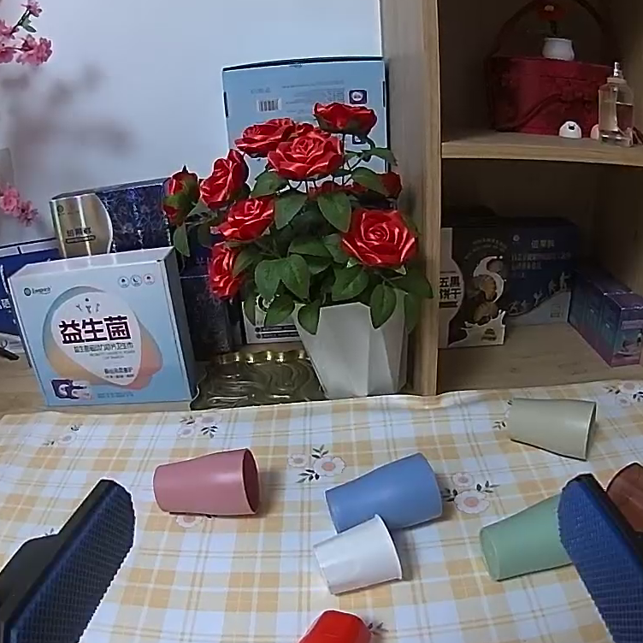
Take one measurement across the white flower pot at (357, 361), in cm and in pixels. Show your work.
Real size ≈ 13.0 cm
Edge pixels: (310, 354), (405, 344)
Apparent size = sqrt((405 - 310)^2 + (354 - 344)^2) = 96 px
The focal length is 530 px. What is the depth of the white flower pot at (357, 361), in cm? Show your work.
Distance from the camera = focal length * real size / apparent size = 530 * 13.0 / 96 = 71.8 cm
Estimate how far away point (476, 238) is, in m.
0.84
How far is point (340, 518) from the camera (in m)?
0.48
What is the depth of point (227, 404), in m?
0.79
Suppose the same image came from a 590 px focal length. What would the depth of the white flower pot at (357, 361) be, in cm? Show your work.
Distance from the camera = focal length * real size / apparent size = 590 * 13.0 / 96 = 79.9 cm
